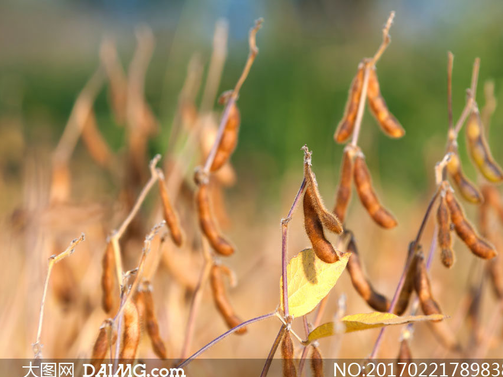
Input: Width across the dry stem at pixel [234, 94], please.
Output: 0.4 cm.
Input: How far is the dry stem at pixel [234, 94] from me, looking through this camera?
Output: 51.0 cm.
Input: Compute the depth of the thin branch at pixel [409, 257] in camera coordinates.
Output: 47.1 cm.
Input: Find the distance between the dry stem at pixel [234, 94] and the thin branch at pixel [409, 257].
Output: 13.9 cm.
